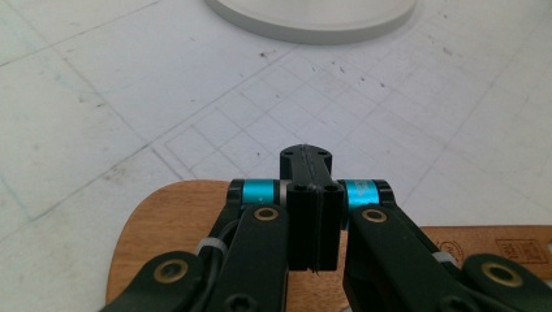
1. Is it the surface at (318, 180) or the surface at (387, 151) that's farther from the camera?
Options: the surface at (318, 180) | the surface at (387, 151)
the surface at (387, 151)
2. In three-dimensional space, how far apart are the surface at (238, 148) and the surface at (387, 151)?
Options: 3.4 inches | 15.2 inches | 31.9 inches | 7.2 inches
3.4 inches
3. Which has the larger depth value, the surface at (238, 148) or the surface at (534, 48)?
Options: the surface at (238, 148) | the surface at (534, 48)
the surface at (534, 48)
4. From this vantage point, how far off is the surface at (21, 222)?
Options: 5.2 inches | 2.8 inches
5.2 inches
